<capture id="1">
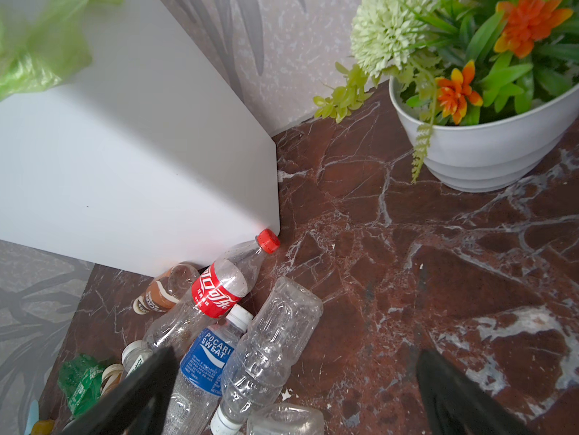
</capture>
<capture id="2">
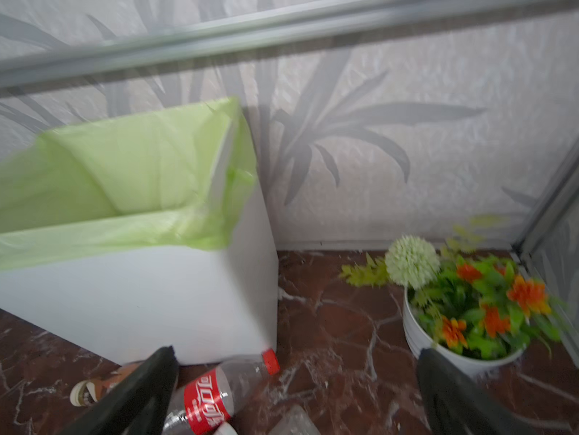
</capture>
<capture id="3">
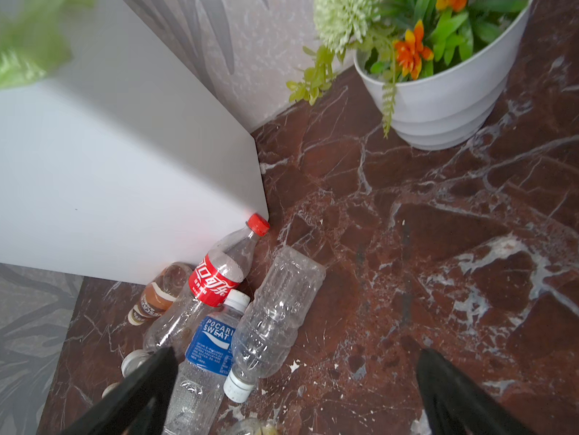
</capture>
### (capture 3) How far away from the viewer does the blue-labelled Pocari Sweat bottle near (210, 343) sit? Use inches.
11.0 inches.

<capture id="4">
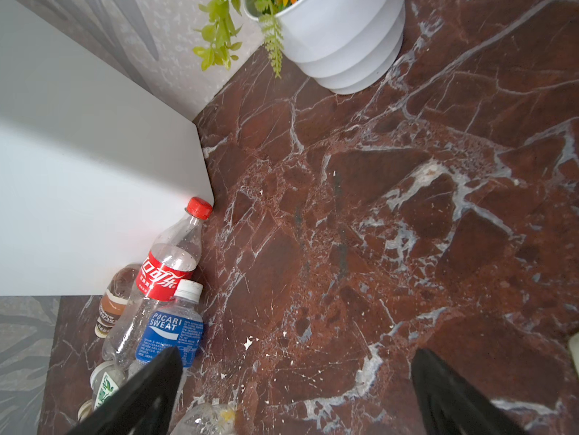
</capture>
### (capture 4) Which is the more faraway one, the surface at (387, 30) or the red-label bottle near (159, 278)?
The red-label bottle near (159, 278).

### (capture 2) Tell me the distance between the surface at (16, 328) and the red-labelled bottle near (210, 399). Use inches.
20.5 inches.

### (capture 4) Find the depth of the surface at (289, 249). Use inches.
10.4 inches.

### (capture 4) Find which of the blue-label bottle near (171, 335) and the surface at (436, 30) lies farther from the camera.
The blue-label bottle near (171, 335).

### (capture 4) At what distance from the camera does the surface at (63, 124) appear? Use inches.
9.3 inches.

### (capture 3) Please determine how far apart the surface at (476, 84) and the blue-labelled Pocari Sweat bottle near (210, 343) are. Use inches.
13.4 inches.

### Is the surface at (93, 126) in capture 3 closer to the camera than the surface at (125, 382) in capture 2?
No.

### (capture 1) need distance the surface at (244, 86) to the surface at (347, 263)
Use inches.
13.8 inches.

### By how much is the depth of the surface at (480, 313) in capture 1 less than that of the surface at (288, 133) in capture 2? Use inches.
8.4 inches.

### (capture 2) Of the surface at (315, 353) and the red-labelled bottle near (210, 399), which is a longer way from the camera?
The surface at (315, 353).

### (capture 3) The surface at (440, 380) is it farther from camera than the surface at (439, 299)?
No.

